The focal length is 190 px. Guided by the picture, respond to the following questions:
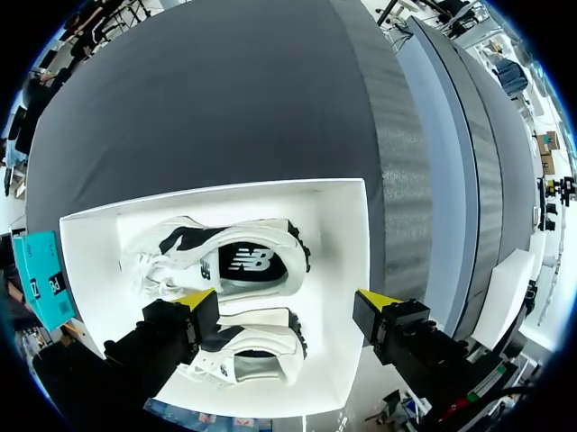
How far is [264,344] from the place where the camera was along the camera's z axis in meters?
0.208

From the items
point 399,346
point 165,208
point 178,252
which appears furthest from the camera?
point 165,208

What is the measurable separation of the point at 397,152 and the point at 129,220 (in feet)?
1.618

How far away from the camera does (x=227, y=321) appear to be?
0.266m

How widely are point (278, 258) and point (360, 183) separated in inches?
5.59

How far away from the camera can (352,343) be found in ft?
0.545

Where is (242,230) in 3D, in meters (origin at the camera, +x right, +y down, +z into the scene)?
(-0.045, 0.010, 0.190)

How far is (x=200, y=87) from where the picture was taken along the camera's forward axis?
24.7 centimetres

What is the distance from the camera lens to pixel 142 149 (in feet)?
0.816

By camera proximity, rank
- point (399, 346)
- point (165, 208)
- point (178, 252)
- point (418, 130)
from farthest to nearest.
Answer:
1. point (418, 130)
2. point (165, 208)
3. point (178, 252)
4. point (399, 346)

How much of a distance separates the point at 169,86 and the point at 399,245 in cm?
52.2

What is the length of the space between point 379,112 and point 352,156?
0.115 m

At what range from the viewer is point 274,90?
25.8cm

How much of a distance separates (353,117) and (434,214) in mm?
253

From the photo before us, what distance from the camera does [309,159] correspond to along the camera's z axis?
0.271 m

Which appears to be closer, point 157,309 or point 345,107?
point 157,309

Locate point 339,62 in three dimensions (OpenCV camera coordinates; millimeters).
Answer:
(100, -303, 260)

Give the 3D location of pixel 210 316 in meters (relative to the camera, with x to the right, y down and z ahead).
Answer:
(-0.045, 0.056, 0.095)

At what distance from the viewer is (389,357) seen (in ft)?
0.190

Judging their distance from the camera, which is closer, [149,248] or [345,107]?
[149,248]

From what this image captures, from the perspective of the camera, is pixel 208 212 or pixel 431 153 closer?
pixel 208 212

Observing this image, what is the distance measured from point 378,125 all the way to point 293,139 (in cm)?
15.7

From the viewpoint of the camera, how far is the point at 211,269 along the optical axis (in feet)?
0.622
